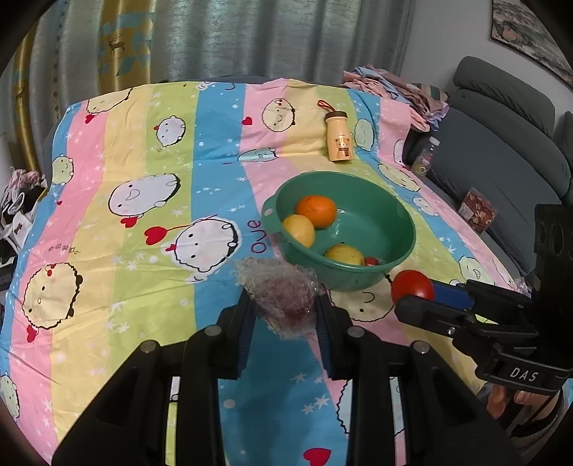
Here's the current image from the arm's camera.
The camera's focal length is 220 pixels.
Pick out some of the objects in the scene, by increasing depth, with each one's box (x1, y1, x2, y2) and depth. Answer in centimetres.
yellow fruit: [324, 243, 365, 266], 26.6 cm
yellow fruit: [282, 214, 315, 248], 30.1 cm
orange fruit: [295, 195, 337, 228], 32.7 cm
green plastic basin: [262, 171, 416, 291], 37.7 cm
orange bottle: [317, 100, 355, 162], 53.4 cm
clothes pile: [342, 65, 449, 132], 57.9 cm
clear plastic bottle: [411, 137, 440, 176], 67.7 cm

